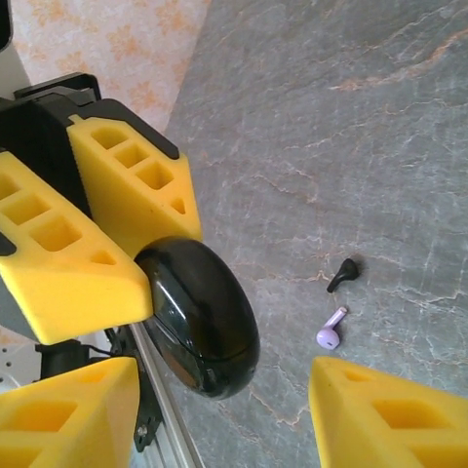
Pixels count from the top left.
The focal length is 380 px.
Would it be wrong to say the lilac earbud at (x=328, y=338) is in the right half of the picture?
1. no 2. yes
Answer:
1
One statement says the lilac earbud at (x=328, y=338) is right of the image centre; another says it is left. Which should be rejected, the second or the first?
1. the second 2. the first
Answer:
1
